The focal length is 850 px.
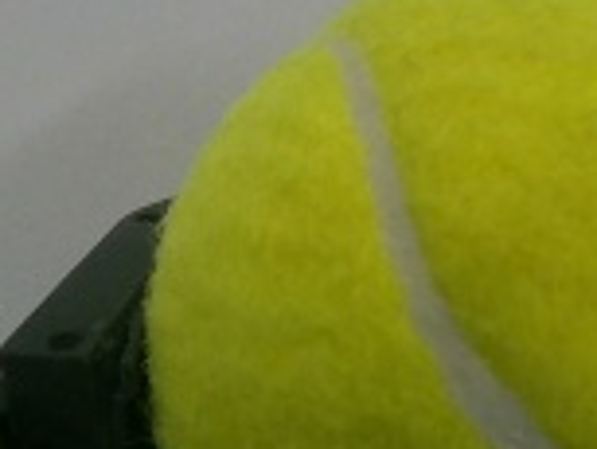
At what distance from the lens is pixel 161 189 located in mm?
115

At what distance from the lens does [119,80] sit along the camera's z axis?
0.120 meters

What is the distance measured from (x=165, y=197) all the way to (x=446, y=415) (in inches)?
2.73

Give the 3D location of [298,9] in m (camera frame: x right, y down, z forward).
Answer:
(0.000, -0.031, 0.125)

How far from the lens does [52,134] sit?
0.117 metres

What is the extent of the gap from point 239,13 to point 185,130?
0.020 m

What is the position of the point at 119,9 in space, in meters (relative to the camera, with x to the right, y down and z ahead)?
(-0.025, -0.030, 0.124)

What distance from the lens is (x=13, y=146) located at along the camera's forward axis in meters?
0.116

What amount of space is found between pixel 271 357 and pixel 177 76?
70 millimetres

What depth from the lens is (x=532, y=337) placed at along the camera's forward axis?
0.169 ft

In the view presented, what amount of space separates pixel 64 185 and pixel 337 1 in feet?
0.154

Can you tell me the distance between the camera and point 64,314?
78mm

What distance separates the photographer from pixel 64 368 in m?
0.072

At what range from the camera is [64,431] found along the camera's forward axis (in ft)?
0.241

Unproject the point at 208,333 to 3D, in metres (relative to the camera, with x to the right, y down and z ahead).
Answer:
(-0.006, 0.008, 0.063)

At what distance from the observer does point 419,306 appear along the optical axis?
2.10 inches
